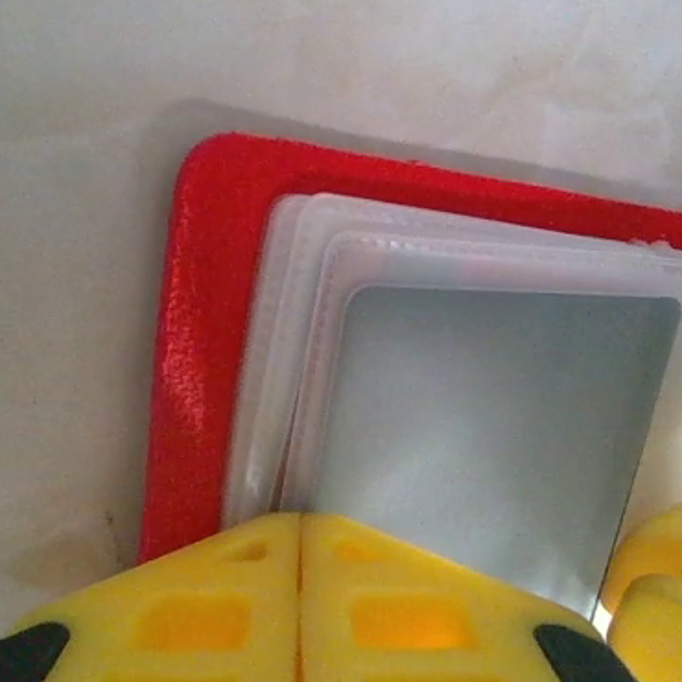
For the whitish pockets at (290, 316) versus the grey card at (491, 426) in the camera frame, the vertical direction is up.
If the robot picked up the grey card at (491, 426), it would carry it to the whitish pockets at (290, 316) by moving it to the left in the frame.
